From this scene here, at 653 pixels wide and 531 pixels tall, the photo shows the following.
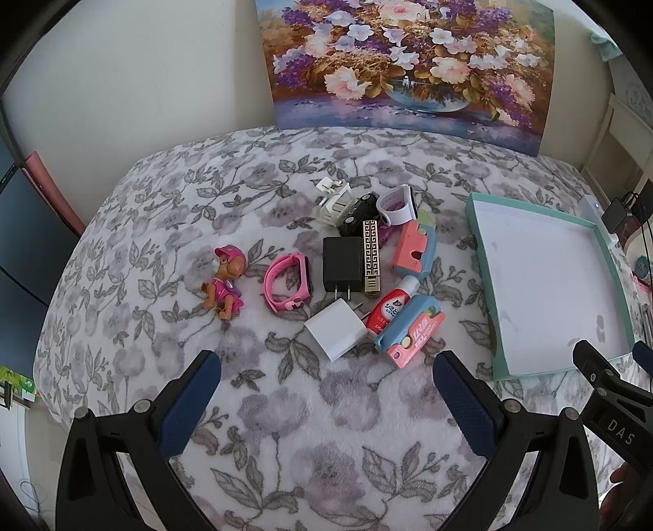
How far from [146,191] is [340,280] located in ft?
1.645

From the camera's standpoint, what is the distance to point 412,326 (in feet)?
0.672

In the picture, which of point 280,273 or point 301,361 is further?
point 280,273

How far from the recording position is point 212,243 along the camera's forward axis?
316mm

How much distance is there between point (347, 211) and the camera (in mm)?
309

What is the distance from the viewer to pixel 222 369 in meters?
0.231

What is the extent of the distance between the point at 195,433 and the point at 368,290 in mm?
233

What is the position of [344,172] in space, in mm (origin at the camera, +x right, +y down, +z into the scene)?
(29, -166, 360)

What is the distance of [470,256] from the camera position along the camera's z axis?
26.6 cm

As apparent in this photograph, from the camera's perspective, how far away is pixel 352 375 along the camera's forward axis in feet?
0.715

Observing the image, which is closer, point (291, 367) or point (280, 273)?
point (291, 367)

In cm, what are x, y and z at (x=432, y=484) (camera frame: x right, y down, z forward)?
(9.6, 18.3, 15.4)

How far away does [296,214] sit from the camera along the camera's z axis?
32.5 centimetres

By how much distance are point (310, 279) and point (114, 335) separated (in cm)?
30.3

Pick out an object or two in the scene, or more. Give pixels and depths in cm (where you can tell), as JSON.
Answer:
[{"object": "pink toy pup", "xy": [225, 282], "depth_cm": 25.2}, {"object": "pink wristband", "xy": [288, 282], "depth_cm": 27.4}, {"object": "gold patterned bar", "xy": [370, 262], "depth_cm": 24.9}, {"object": "white smartwatch", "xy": [397, 209]}, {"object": "white clip", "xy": [333, 202], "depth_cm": 28.8}, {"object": "white charger cube", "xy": [336, 335], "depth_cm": 21.2}]

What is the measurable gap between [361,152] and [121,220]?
0.508 meters

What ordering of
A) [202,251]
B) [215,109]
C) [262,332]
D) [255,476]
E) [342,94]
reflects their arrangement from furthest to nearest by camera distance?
[215,109] > [342,94] > [202,251] > [262,332] > [255,476]

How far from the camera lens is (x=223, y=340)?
0.809 ft
